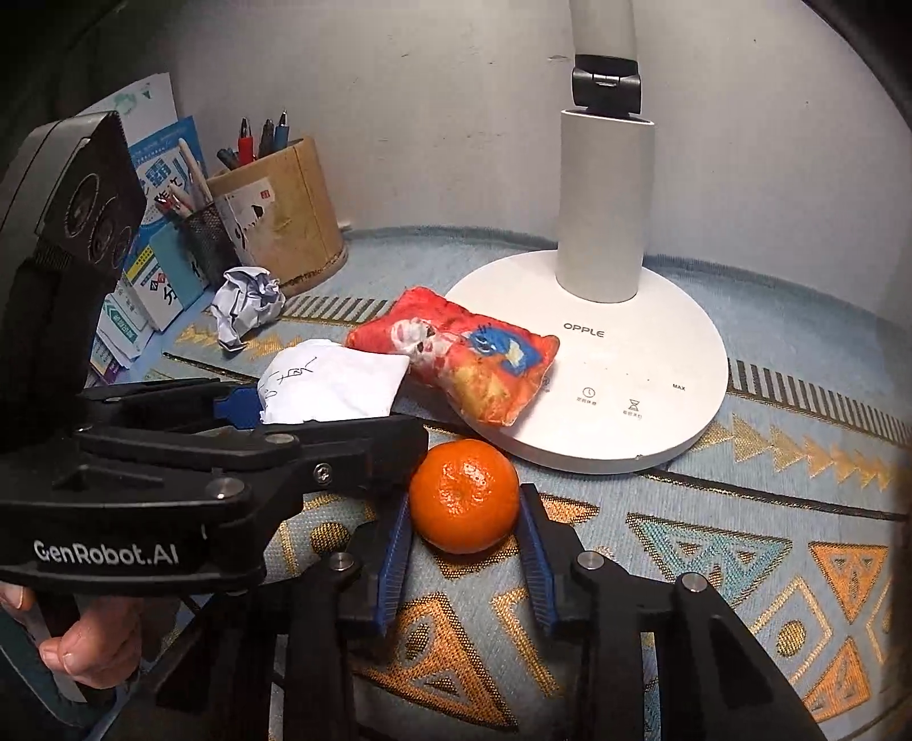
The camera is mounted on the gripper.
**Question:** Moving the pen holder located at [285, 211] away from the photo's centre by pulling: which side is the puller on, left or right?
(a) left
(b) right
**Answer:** (a) left

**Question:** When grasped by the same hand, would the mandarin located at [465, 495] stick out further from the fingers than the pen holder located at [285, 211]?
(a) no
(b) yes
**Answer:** (a) no

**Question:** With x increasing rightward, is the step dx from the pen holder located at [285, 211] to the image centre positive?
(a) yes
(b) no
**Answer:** (a) yes

